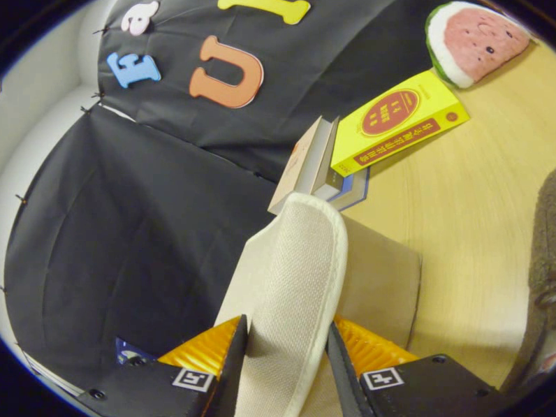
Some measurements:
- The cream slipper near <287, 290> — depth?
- About 12.0cm.
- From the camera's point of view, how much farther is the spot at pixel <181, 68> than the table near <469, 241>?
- That's about 53.8cm.
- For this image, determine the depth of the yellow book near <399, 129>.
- Looks like 29.3cm.
